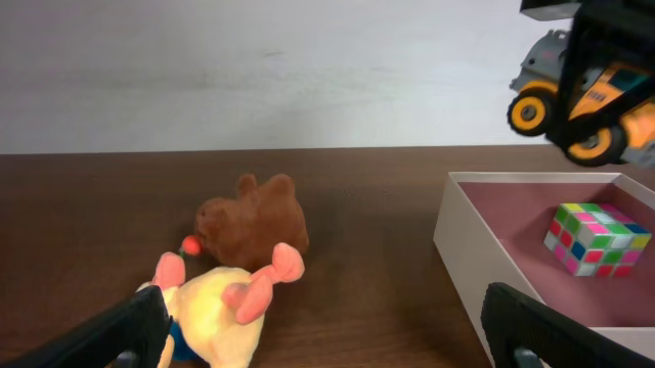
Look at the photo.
### depth from camera for the spot at pixel x=439, y=85
That's 594 millimeters.

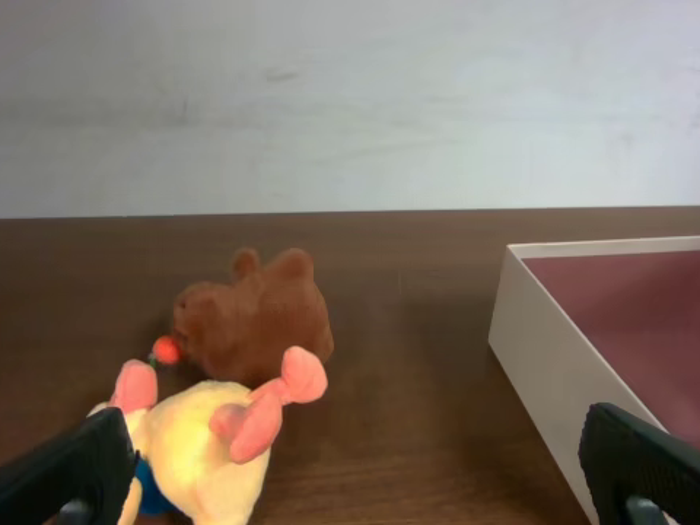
### depth from camera for the spot at pixel x=617, y=117
That's 596 millimeters.

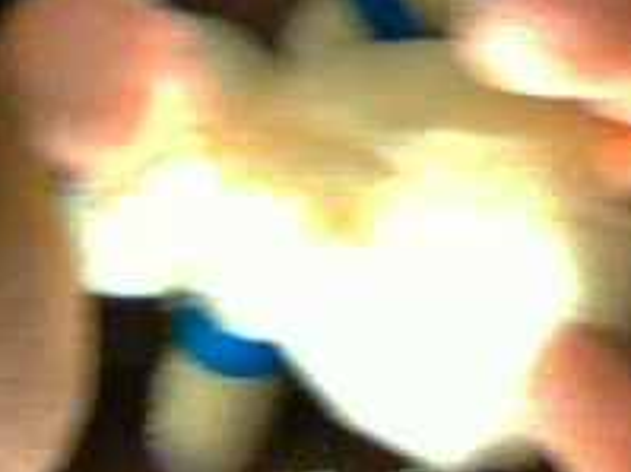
### depth from camera for the spot at pixel x=290, y=416
That's 185 millimeters.

